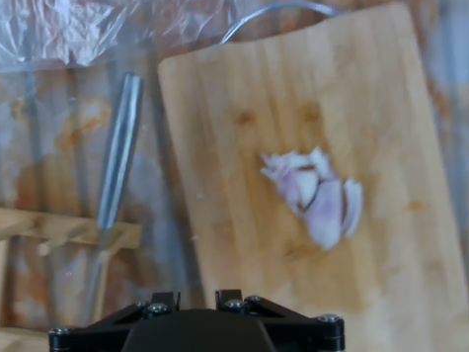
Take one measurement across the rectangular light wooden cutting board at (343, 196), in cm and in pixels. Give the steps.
True size ≈ 23.5 cm
Endpoints: (193, 229), (443, 175)
Size in the image = sqrt((443 - 193)^2 + (229 - 175)^2) = 256 px
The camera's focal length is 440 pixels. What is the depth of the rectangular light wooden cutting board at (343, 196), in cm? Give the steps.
Depth = focal length * true size / size in the image = 440 * 23.5 / 256 = 40.4 cm
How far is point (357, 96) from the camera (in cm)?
40.8
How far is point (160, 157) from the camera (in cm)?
42.9
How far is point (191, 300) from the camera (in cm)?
43.2
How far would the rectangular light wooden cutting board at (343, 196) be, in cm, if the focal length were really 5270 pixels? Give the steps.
Depth = focal length * true size / size in the image = 5270 * 23.5 / 256 = 483.8 cm
